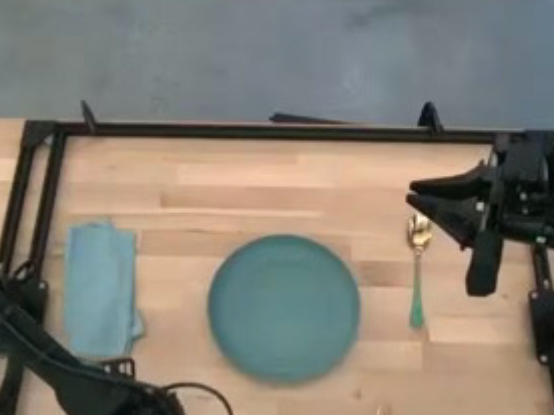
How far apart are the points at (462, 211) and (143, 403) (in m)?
0.427
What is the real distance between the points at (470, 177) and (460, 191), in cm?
2.1
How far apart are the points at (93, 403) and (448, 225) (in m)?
0.425
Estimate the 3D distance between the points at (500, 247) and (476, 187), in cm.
9.3
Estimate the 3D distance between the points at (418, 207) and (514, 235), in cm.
10.0
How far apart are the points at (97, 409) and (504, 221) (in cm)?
47.2
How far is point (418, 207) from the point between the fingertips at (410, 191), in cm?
2.0
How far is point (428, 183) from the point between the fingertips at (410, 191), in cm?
2.0
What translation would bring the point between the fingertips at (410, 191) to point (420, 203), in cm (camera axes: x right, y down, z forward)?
0.7, 1.4, -1.4
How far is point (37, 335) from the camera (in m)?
0.672
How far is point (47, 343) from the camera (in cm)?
67.7
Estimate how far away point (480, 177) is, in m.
0.656
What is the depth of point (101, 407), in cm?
69.6
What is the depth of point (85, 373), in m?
0.693
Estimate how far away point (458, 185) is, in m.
0.671
